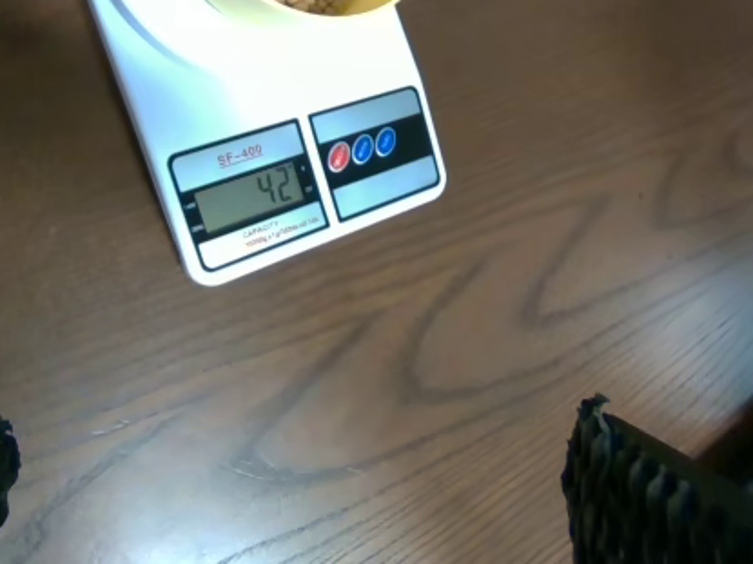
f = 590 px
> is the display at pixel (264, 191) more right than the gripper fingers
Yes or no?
no
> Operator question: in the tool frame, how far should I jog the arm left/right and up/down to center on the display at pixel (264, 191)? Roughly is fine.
left by 1 centimeter, then down by 3 centimeters
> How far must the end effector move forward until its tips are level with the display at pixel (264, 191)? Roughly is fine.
~19 centimeters
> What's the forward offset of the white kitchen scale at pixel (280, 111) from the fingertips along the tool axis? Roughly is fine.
~21 centimeters
